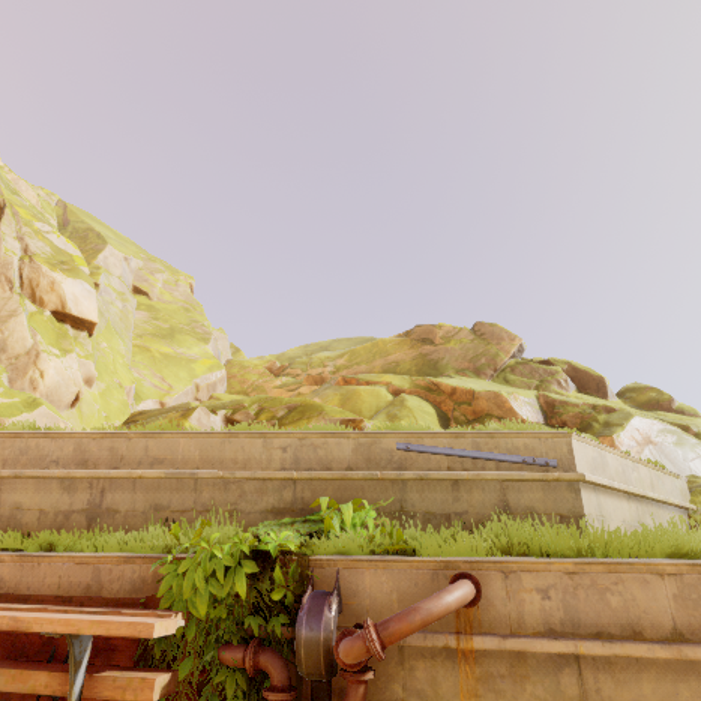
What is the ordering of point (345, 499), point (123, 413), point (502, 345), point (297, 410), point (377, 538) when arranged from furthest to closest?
point (502, 345), point (123, 413), point (297, 410), point (345, 499), point (377, 538)

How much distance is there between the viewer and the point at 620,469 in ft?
23.3

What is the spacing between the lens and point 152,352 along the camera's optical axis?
54.2ft

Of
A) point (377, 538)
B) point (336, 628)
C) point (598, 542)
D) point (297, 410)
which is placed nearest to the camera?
point (336, 628)

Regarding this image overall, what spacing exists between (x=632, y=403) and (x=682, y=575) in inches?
650

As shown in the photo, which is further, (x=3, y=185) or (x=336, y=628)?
(x=3, y=185)

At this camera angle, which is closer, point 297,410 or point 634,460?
point 634,460

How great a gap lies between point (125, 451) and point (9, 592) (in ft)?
6.67

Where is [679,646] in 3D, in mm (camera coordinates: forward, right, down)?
(3372, 2275, 2053)

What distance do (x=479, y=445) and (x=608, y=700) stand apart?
3.10 meters

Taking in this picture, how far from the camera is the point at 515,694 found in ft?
11.6

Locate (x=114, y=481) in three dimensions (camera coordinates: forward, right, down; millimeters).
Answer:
(6207, -3089, 1710)

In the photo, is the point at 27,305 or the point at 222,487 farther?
the point at 27,305

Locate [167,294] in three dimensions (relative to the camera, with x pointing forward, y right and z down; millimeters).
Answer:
(20208, -7788, -2346)

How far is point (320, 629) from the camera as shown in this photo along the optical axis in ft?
11.9

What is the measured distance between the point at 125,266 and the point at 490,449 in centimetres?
1718

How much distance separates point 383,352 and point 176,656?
1567cm

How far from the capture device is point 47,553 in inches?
187

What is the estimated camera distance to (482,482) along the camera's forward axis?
238 inches

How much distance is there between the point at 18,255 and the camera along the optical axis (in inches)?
467

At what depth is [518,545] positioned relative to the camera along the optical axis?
4.54m

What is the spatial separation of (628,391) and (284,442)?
17.0 meters

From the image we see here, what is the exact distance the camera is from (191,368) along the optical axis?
17049 mm
